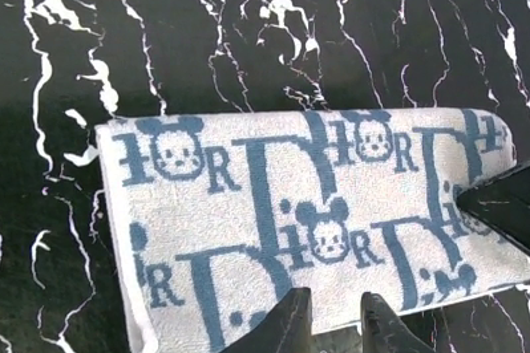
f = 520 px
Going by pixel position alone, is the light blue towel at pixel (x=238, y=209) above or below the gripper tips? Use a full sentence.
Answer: The light blue towel at pixel (x=238, y=209) appears above the gripper tips in the picture.
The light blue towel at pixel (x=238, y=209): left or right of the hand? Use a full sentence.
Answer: In this image, the light blue towel sits on the gripper's left.
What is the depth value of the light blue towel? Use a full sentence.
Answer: The distance between the camera and the light blue towel comes out to 10.4 in.
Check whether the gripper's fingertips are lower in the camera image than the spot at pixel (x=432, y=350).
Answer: No.
